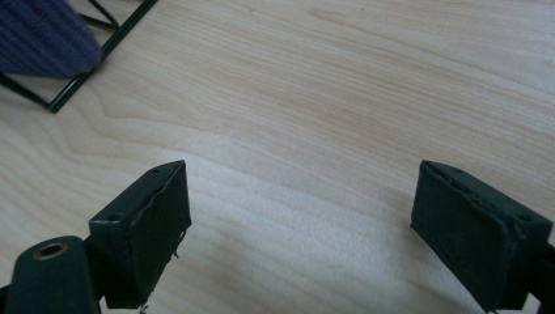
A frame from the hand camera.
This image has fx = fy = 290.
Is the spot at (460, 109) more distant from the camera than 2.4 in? yes
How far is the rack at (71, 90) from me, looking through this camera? The camera is 16.3 cm from the rack at (71, 90).
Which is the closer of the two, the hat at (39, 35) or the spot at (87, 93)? Closer: the hat at (39, 35)
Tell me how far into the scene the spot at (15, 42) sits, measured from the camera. Roughly 13.9 cm from the viewpoint.
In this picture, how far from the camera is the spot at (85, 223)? Approximately 12.9 cm.
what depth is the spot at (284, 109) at The spot at (284, 109) sits about 13.9 cm away.
